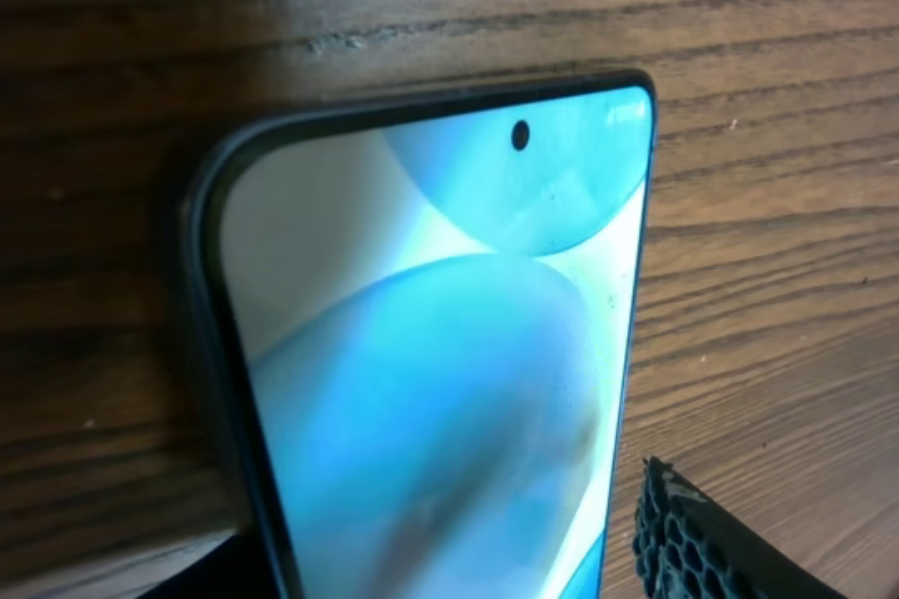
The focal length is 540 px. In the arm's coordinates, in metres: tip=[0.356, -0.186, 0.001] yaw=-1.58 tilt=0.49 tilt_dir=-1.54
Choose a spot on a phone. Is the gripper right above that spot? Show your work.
Phone: at (410, 227)
Going straight down, the gripper lands at: (493, 486)
Gap right in the picture ≈ -0.011 m
Gap up in the picture ≈ 0.049 m
Picture right, in the arm's axes = (cos(yaw), sin(yaw)) = (cos(-1.58), sin(-1.58)) = (-0.009, -1.000)
Picture up, in the arm's axes = (-sin(yaw), cos(yaw)) = (1.000, -0.009)
Move = gap right · picture right + gap up · picture up = -0.011 · (-0.009, -1.000) + 0.049 · (1.000, -0.009) = (0.049, 0.011) m
Goal = tip + move = (0.356, -0.186) + (0.049, 0.011) = (0.405, -0.175) m
Distance to move = √(0.049² + 0.011²) = 0.050 m
Lined up (within 0.02 m)? 0.050 ≥ 0.02, so no
